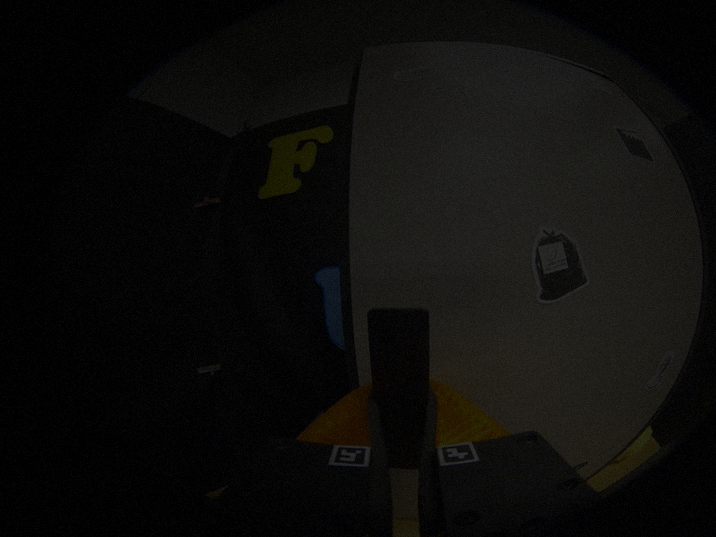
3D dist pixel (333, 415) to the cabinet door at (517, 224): 0.158 metres
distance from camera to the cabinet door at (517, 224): 0.116 metres
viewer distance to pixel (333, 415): 0.096 metres
